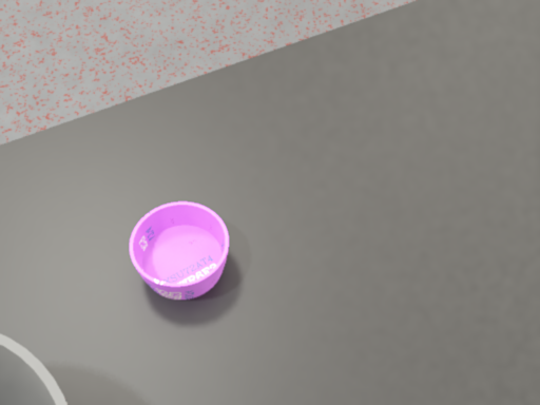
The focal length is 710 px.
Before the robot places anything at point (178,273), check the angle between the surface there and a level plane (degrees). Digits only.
0
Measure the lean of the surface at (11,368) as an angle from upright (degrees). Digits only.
8
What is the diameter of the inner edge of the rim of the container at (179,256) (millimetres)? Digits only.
60
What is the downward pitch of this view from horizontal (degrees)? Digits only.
55
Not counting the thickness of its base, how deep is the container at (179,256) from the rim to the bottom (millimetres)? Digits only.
21
